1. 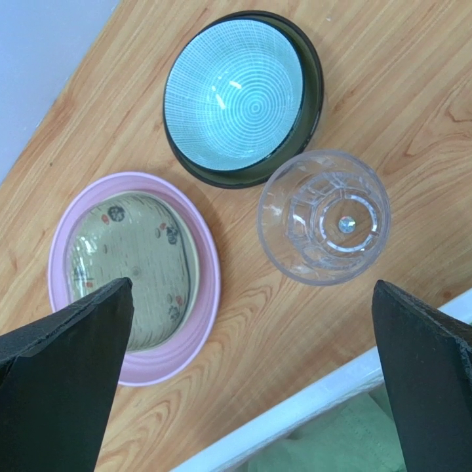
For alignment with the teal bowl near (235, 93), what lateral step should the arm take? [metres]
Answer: left by 0.02 m
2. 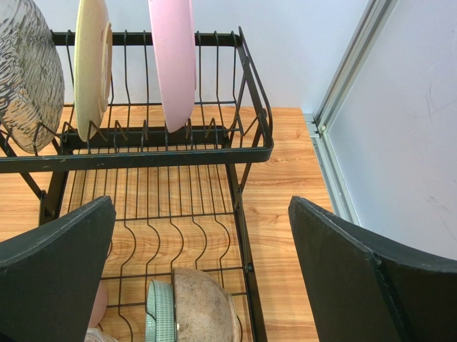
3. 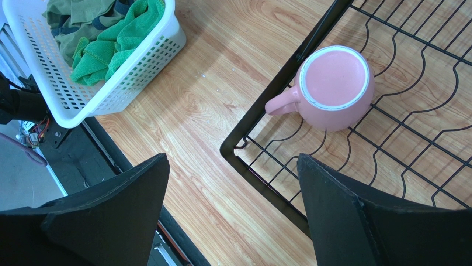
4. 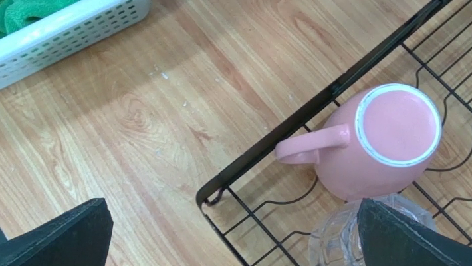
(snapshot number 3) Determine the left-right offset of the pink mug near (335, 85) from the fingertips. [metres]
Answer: right by 0.09 m
